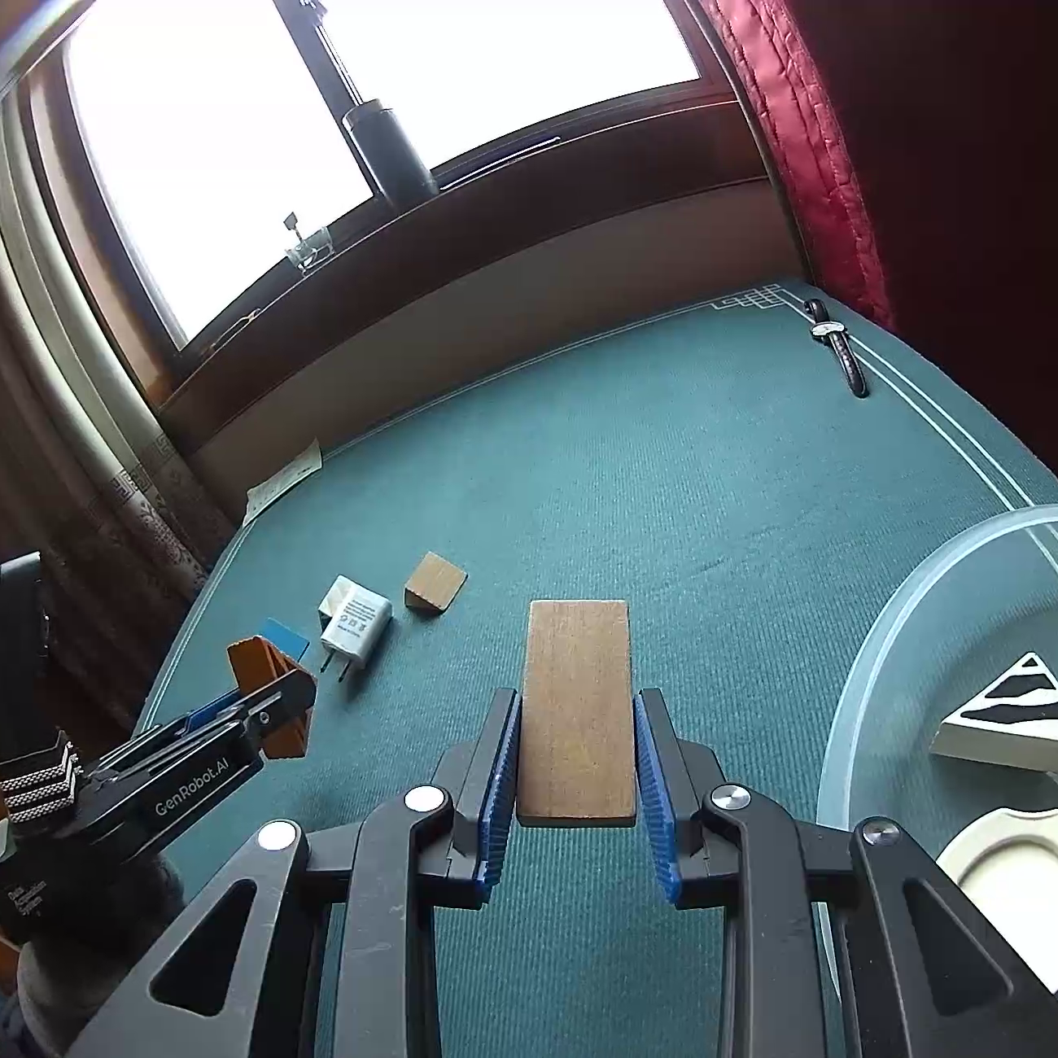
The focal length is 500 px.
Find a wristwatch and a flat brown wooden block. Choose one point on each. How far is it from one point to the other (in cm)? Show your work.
Wristwatch: at (841, 347), depth ~ 29.8 cm
Flat brown wooden block: at (578, 709), depth ~ 11.4 cm
Offset across the image ~ 26.7 cm
Depth offset = 29.8 - 11.4 = 18.4 cm
Straight-line distance = sqrt(offset across the image**2 + depth offset**2) = sqrt(26.7**2 + 18.4**2) = 32.4 cm
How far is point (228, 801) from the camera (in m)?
0.241
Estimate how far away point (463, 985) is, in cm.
13.5
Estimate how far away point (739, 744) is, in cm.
17.0
